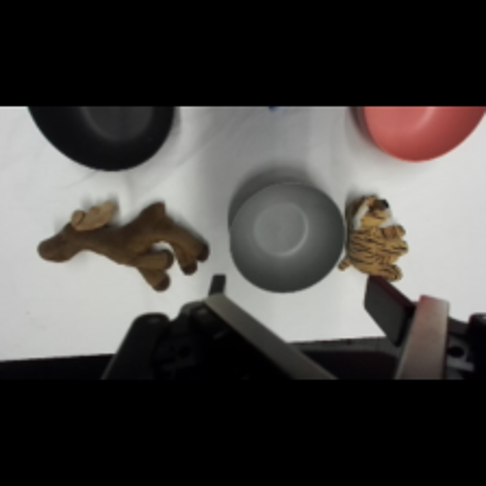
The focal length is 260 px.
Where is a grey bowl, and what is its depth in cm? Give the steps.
Position in the image: (287, 237)
Opposite edges: (231, 238), (343, 238)
Apparent span = 343 - 231 = 112 px
Physical span ≈ 17.3 cm
Distance = focal length · physical span / apparent span = 260 · 17.3 / 112 = 40.2 cm
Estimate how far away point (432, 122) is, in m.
0.391
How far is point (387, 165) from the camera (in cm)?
42.1
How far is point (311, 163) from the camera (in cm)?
41.2
